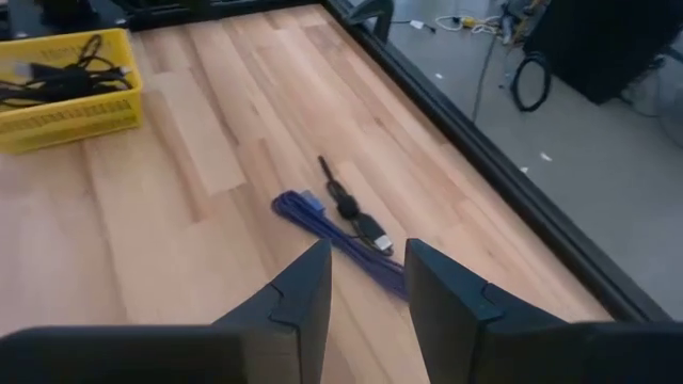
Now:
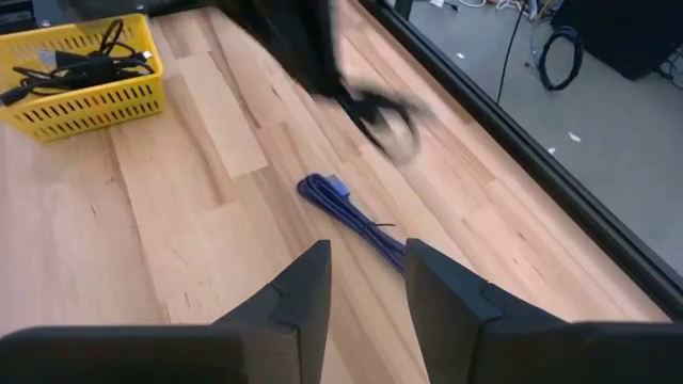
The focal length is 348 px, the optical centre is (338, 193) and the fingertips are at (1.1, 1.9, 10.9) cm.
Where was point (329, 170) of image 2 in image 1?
[304, 186]
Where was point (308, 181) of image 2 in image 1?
[284, 198]
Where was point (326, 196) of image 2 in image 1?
[301, 212]
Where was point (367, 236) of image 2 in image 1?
[344, 248]
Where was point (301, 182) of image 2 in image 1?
[277, 199]
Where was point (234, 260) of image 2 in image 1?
[208, 277]
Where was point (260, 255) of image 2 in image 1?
[236, 271]
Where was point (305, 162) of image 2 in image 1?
[283, 179]
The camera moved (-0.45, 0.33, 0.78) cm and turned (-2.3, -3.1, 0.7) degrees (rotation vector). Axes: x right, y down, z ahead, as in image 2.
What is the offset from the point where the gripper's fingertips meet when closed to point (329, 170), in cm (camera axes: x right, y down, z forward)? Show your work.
In image 1: (304, 186)
Lens distortion: small
With the camera's turn undone = (304, 186) rotated by (2.3, 3.1, -0.7) degrees = (323, 172)
Shift in x = 323 - 329 = -6 px, too small to triangulate
Depth by eye ~ 36.5 cm
Right of the camera = (x - centre x) * depth / focal length = (329 - 338) * 36.5 / 348 = -0.9 cm
Down from the camera = (y - centre y) * depth / focal length = (170 - 193) * 36.5 / 348 = -2.4 cm
From the fingertips = (right, down, depth) - fingertips = (-0.9, -2.4, 36.5) - (1.1, 1.9, 10.9) = (-2.0, -4.3, 25.6) cm
If I closed now, would that point be between the fingertips? no
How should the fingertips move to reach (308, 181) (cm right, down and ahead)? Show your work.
In image 1: (284, 198)
Lens distortion: small
With the camera's turn undone = (284, 198) rotated by (2.3, 3.1, -0.7) degrees = (303, 185)
Shift in x = 303 - 308 = -5 px, too small to triangulate
Depth by eye ~ 34.3 cm
Right of the camera = (x - centre x) * depth / focal length = (308 - 338) * 34.3 / 348 = -3.0 cm
Down from the camera = (y - centre y) * depth / focal length = (181 - 193) * 34.3 / 348 = -1.2 cm
From the fingertips = (right, down, depth) - fingertips = (-3.0, -1.2, 34.3) - (1.1, 1.9, 10.9) = (-4.1, -3.1, 23.4) cm
If I closed now, would that point be between the fingertips? no
